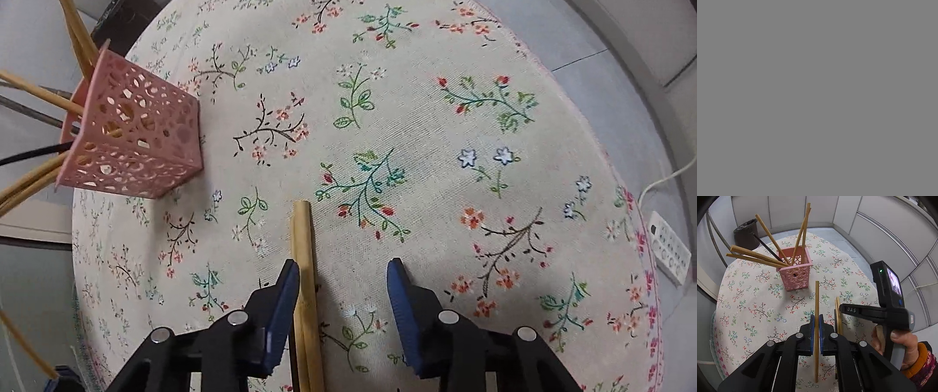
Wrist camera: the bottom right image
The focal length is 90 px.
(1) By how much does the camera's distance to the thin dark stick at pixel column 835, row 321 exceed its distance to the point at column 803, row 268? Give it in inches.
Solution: My estimate is 1.8 inches.
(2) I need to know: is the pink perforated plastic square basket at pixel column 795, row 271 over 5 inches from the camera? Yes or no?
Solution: Yes.
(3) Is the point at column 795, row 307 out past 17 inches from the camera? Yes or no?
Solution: No.
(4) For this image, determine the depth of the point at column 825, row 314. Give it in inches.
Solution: 9.6 inches.
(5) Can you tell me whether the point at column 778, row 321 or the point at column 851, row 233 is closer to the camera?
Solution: The nearer one is the point at column 778, row 321.
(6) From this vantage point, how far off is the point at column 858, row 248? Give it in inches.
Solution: Depth: 32.9 inches.
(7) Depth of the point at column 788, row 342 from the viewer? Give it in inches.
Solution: The depth is 2.6 inches.
